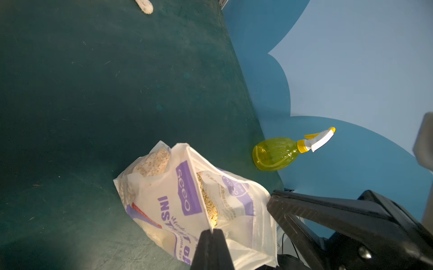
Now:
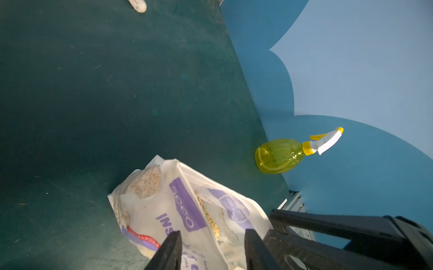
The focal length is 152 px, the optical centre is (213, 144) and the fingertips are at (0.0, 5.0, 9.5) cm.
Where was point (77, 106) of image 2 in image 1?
[87, 98]
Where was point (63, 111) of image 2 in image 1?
[75, 102]
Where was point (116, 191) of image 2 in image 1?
[121, 175]
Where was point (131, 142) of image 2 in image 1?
[136, 134]
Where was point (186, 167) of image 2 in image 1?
[194, 152]
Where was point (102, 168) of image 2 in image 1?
[109, 156]
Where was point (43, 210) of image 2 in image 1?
[55, 191]
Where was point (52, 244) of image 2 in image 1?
[63, 223]
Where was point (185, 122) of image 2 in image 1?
[187, 118]
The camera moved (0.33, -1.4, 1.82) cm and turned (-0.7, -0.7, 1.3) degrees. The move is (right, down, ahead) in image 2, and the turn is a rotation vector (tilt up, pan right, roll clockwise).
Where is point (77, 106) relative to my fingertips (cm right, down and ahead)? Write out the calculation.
In image 1: (87, 98)
Lens distortion: small
Without the rotation = (87, 98) rotated by (0.7, 0.7, -1.3) degrees = (89, 99)
Disparity in x = 89 - 77 = 12 px
Pixels from centre = 89 - 213 = -124 px
Depth = (focal length * move right - pixels from centre * move ahead) / disparity = (152 * 0.33 - (-124) * 1.82) / 12 = (50.16 - (-225.68)) / 12 = 275.84 / 12 = 23.0 cm
Right of the camera ≈ -20.8 cm
Down from the camera ≈ -5.5 cm
Offset = (right, down, depth) - fingertips = (-20.8, -5.5, 23.0) - (0.0, 5.0, 9.5) = (-20.8, -10.5, 13.5) cm
Between the fingers? no
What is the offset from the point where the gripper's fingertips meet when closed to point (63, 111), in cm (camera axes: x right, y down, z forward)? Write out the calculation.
In image 1: (75, 102)
Lens distortion: small
Without the rotation = (75, 102) rotated by (0.7, 0.7, -1.3) degrees = (77, 104)
Disparity in x = 77 - 63 = 14 px
Pixels from centre = 77 - 213 = -136 px
Depth = (focal length * move right - pixels from centre * move ahead) / disparity = (152 * 0.33 - (-136) * 1.82) / 14 = (50.16 - (-247.52)) / 14 = 297.68 / 14 = 21.3 cm
Right of the camera ≈ -21.2 cm
Down from the camera ≈ -4.5 cm
Offset = (right, down, depth) - fingertips = (-21.2, -4.5, 21.3) - (0.0, 5.0, 9.5) = (-21.2, -9.5, 11.8) cm
Between the fingers? no
